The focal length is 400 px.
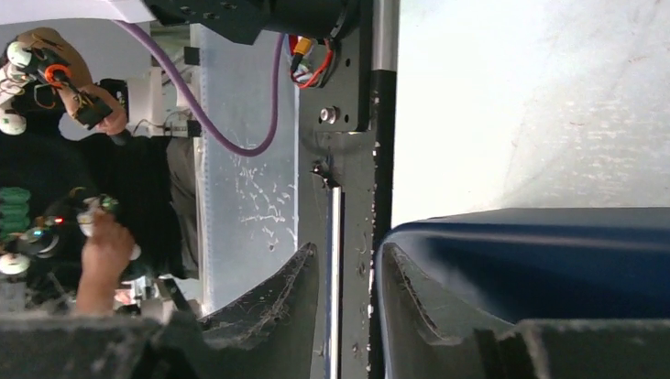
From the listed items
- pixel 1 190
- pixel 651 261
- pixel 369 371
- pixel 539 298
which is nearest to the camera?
pixel 651 261

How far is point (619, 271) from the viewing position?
4.30 inches

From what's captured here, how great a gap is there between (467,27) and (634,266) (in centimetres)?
14.9

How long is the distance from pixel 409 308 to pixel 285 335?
2.7 centimetres

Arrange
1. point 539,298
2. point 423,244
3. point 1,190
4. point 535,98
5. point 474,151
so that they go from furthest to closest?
point 1,190
point 474,151
point 535,98
point 423,244
point 539,298

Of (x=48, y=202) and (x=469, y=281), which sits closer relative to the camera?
(x=469, y=281)

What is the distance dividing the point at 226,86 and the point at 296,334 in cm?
52.2

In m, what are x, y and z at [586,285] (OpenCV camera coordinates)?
(0.078, 0.030, 0.117)

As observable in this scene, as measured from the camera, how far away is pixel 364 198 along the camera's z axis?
29.7cm

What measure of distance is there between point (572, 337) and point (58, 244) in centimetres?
111.9

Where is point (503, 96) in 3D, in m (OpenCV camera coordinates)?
(0.083, -0.046, 0.192)

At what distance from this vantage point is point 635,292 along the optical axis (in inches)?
4.24

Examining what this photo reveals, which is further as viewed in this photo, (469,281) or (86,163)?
(86,163)

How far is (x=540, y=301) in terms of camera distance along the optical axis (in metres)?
0.130

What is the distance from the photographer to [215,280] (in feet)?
2.214

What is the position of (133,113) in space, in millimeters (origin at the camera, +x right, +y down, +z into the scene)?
(-448, -168, 898)

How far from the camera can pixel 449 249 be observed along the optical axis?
0.147m

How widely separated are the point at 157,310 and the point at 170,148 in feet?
1.315

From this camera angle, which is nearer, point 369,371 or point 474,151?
point 474,151

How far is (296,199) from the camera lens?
1.279 feet

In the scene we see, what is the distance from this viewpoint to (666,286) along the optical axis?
0.102 m

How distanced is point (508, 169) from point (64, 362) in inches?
7.62

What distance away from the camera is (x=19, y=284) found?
0.903m
